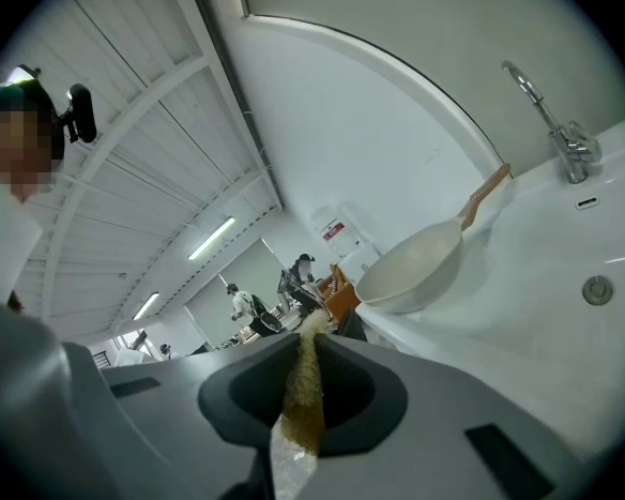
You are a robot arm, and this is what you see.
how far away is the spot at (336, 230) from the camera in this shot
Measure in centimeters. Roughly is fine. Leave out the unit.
130
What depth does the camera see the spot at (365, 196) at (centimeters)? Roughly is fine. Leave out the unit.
96
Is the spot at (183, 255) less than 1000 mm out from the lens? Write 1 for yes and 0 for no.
0
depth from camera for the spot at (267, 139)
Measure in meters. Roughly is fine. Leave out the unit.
1.71
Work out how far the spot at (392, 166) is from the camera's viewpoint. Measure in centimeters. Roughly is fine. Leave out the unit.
62
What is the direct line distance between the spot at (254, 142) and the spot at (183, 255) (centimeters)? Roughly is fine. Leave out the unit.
261
